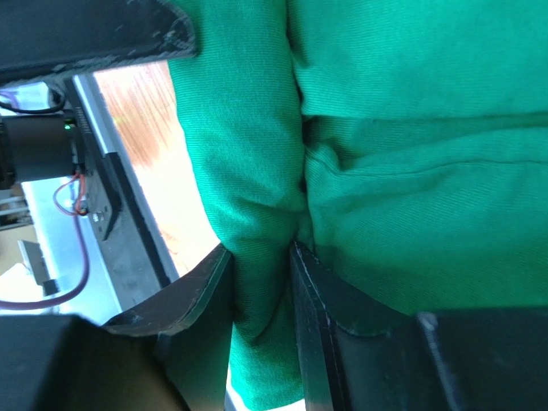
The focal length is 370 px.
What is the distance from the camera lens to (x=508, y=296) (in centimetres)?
9.6

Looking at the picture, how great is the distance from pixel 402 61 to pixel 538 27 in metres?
0.030

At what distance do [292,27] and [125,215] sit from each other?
0.251 metres

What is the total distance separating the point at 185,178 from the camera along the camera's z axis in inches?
8.91

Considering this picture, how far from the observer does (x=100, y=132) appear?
1.078 ft

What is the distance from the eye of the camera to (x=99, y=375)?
0.115 ft

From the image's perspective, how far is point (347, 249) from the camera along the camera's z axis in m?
0.126

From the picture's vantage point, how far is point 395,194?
0.364 ft

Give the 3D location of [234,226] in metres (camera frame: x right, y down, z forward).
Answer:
(-0.013, 0.007, 0.124)

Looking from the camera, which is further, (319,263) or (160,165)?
(160,165)

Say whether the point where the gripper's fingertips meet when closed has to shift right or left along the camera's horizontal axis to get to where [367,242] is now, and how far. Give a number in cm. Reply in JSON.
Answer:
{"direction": "right", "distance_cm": 3.3}

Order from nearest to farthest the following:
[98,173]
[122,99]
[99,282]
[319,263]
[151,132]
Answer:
[319,263] < [151,132] < [122,99] < [98,173] < [99,282]

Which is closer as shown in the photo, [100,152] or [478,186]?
[478,186]

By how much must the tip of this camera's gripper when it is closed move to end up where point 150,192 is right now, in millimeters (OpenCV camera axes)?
(-89, -26, 125)

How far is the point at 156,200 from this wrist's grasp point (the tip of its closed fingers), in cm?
14.6

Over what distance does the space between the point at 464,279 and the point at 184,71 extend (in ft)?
0.344

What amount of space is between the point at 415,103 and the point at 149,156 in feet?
0.679

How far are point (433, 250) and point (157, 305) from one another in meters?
0.076

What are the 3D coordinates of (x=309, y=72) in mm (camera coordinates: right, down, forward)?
(11, -43, 119)

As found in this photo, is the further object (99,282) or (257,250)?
(99,282)

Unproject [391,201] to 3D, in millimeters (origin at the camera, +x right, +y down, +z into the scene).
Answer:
(36, -1, 112)

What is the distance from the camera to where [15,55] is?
0.097m

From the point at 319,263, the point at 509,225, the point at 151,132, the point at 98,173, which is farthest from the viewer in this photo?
the point at 98,173

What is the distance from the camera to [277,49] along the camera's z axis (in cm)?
11.7

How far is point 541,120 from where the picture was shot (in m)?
0.084

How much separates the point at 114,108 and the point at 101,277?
0.663 ft

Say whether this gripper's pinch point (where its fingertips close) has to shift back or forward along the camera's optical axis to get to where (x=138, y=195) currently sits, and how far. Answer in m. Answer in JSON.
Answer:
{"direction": "forward", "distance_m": 0.155}
